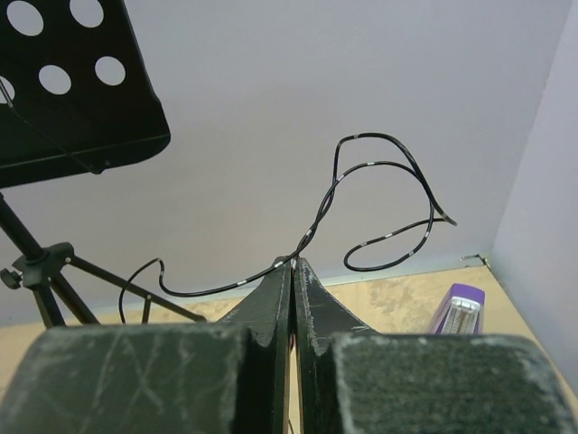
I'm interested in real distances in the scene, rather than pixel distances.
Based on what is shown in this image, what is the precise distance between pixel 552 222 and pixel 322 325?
0.631 metres

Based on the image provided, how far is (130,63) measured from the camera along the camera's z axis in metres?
0.284

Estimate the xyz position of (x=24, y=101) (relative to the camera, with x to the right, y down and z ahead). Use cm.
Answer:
(-21.8, -9.7, 28.2)

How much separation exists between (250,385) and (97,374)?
0.017 m

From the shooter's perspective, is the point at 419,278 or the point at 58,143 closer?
the point at 58,143

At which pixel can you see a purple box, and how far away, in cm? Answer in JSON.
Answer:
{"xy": [459, 312], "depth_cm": 42.7}

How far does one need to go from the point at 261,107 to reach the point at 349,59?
0.144 metres

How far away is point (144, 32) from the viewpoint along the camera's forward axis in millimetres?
460

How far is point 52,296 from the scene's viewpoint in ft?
1.371

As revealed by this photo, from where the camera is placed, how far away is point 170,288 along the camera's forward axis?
750 mm

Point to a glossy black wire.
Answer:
(372, 136)

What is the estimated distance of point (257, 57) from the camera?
488 millimetres

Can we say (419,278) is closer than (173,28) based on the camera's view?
No

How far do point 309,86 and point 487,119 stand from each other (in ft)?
0.968

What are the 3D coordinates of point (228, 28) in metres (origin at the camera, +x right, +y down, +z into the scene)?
(-0.090, -0.255, 0.464)

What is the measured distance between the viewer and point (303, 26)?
468 millimetres

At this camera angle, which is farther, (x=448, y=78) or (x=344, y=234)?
(x=344, y=234)

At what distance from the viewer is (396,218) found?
0.678 m

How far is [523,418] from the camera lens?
0.094 ft
